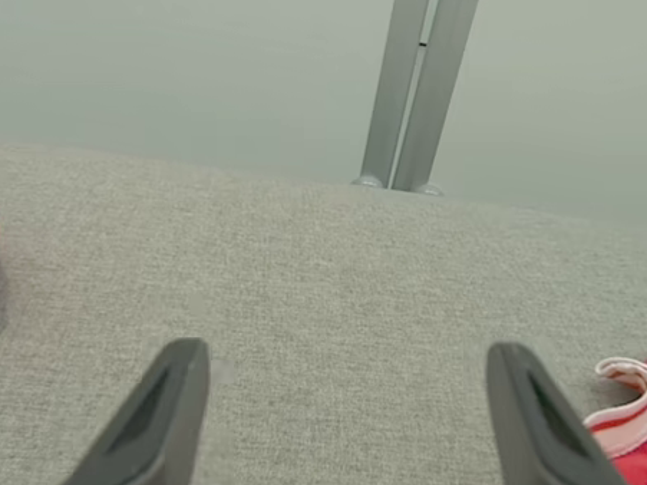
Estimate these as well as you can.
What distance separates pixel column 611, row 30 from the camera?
69.4 cm
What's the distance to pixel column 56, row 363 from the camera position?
24.1 cm
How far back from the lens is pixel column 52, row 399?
22.6 cm
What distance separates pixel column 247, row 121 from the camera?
72.6 cm
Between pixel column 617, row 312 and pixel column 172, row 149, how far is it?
51.4 cm
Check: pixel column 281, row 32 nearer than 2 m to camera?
Yes
